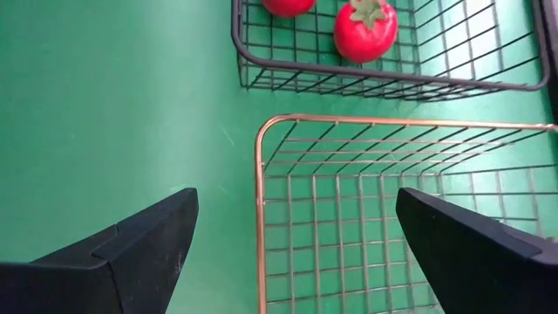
Prompt: How far is the spot at pixel (x=189, y=242) to the spot at pixel (x=66, y=84) (m)?
Response: approx. 0.264 meters

Prompt: From the spot at pixel (x=390, y=234), how far is the spot at pixel (x=500, y=194) (m)?
Response: approx. 0.181 meters

Prompt: Camera distance of the spot at pixel (x=500, y=194) (m)?
Response: approx. 0.378 meters

